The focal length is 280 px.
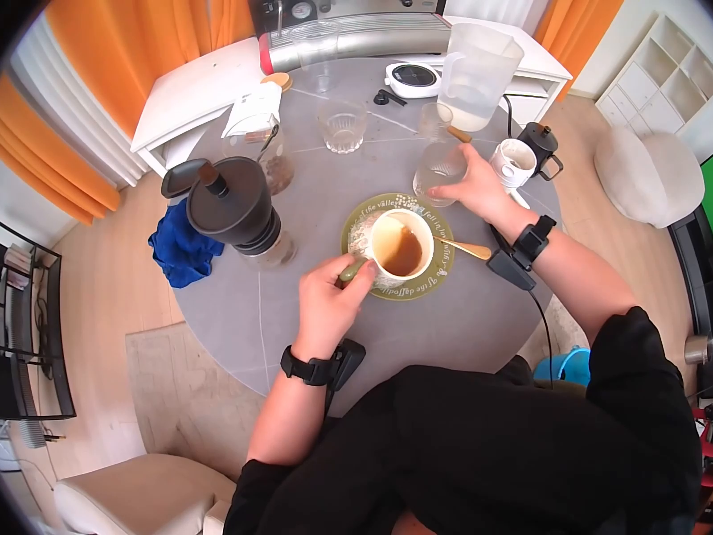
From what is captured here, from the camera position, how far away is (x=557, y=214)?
42.5 cm

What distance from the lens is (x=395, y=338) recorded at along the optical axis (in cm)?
37.5

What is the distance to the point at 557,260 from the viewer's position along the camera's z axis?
10.57 inches

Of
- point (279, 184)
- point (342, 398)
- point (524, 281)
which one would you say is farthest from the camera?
point (279, 184)

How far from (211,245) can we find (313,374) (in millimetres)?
274

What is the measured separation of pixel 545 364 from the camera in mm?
814

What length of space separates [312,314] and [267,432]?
0.173 meters

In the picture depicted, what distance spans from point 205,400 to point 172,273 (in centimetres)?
77.0

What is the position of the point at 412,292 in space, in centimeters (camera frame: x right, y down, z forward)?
(7.6, 3.4, 36.9)

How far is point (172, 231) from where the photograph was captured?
0.356 metres

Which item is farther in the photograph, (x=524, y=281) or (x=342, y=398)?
(x=342, y=398)

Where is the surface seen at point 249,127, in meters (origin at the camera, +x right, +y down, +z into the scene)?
(-0.217, -0.278, 0.469)

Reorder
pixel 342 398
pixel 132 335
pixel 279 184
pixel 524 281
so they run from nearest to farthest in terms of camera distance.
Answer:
pixel 524 281 < pixel 342 398 < pixel 279 184 < pixel 132 335

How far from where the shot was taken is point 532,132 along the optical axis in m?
0.369

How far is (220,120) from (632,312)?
81.0 cm

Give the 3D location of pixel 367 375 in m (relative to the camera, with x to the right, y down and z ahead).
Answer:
(0.013, 0.148, 0.358)

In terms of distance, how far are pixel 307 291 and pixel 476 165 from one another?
10.77 inches

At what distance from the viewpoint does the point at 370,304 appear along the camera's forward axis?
0.397m

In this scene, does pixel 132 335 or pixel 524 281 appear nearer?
pixel 524 281

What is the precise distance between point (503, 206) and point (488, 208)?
0.069 feet

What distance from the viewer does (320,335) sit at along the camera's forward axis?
28.6 centimetres

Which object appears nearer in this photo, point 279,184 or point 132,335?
point 279,184

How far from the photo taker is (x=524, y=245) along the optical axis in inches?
11.58
